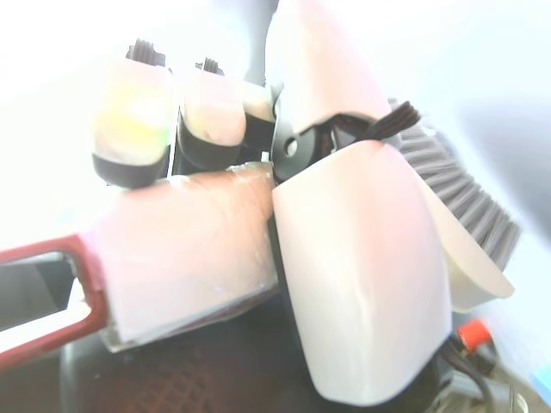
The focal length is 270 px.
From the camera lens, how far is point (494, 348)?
0.367m
